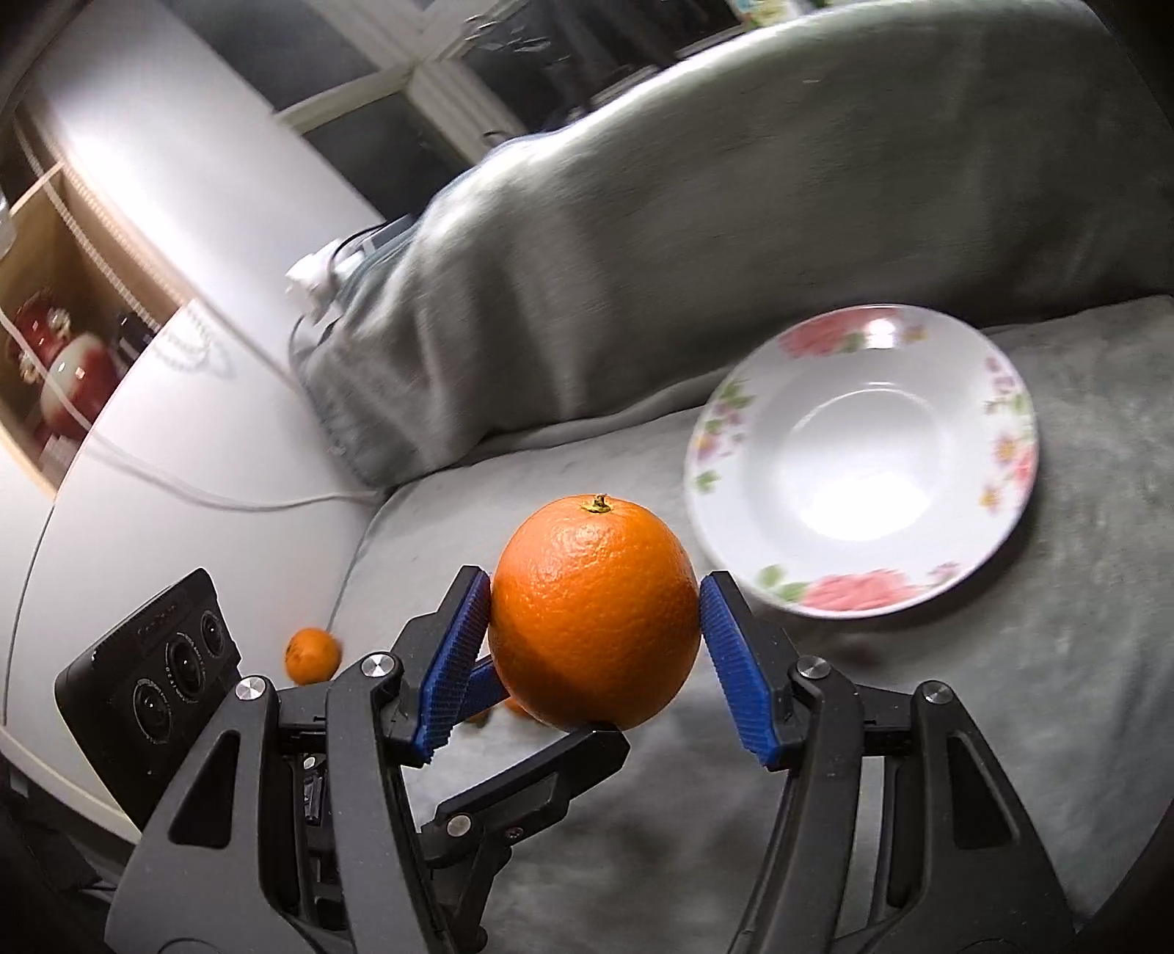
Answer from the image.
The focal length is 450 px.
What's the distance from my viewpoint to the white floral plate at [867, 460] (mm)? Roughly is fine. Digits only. 198
